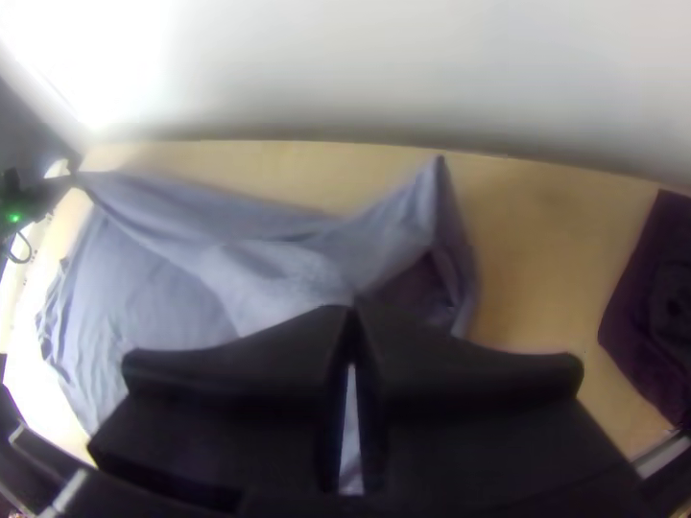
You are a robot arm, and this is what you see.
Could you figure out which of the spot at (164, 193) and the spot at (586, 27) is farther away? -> The spot at (164, 193).
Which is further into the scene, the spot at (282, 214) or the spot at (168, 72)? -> The spot at (168, 72).
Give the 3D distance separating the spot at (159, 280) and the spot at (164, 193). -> 12.3cm.
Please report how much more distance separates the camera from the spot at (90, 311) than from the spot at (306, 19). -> 5.4cm.
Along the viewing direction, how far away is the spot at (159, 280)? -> 34.0cm.
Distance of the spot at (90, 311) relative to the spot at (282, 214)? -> 33.1cm.
